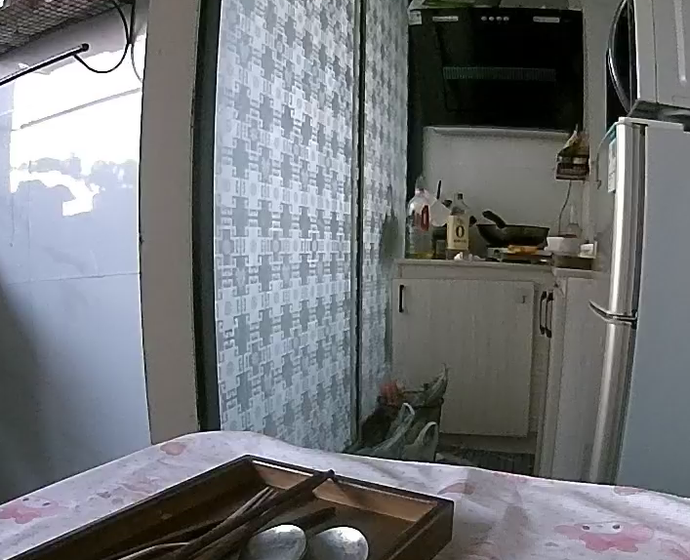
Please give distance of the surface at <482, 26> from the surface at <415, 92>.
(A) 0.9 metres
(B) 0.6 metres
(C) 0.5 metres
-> C
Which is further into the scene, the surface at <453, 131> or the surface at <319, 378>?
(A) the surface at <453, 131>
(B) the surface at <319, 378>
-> A
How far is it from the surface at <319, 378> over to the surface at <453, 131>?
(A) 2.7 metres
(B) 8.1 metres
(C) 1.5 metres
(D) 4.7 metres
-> C
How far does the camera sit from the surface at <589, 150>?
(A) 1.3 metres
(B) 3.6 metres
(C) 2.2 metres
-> C
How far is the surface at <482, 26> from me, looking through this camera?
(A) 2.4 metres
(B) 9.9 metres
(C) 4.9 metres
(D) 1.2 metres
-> A
